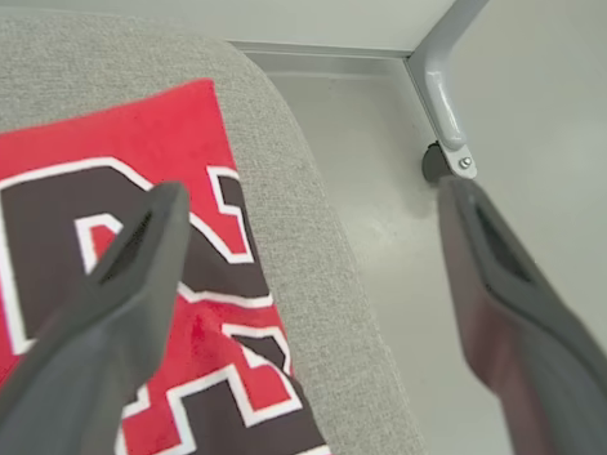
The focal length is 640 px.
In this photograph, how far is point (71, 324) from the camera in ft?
0.25

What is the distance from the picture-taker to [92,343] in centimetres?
7.5

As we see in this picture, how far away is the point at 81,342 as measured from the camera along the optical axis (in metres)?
0.07

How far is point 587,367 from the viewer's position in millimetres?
74

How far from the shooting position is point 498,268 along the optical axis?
0.09 meters

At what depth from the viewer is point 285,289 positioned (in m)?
0.28

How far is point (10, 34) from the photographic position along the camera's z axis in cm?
28.4
